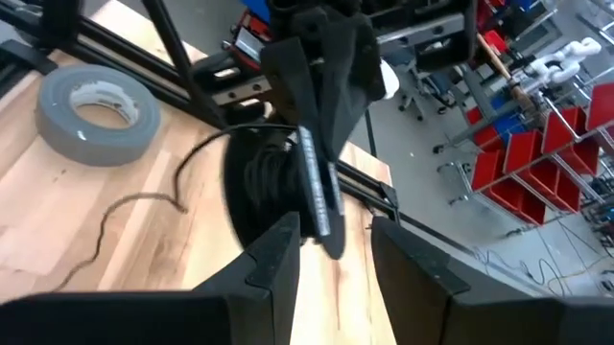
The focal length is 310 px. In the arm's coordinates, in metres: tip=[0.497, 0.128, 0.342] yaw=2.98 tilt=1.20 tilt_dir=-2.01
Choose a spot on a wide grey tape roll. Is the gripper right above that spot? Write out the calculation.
Wide grey tape roll: at (83, 84)
Spot straight below the gripper: below the picture
Gap right in the picture ~ -0.181 m
Gap up in the picture ~ 0.298 m
Picture right, in the arm's axes = (cos(yaw), sin(yaw)) = (cos(2.98), sin(2.98)) = (-0.987, 0.161)
Picture up, in the arm's axes = (-sin(yaw), cos(yaw)) = (-0.161, -0.987)
Move = gap right * picture right + gap up * picture up = -0.181 * (-0.987, 0.161) + 0.298 * (-0.161, -0.987) = (0.131, -0.323) m
Target = tip + move = (0.497, 0.128) + (0.131, -0.323) = (0.628, -0.195) m
Distance to move = sqrt(0.131**2 + (-0.323)**2) = 0.349 m
Lined up (within 0.02 m)? 0.349 >= 0.02, so no
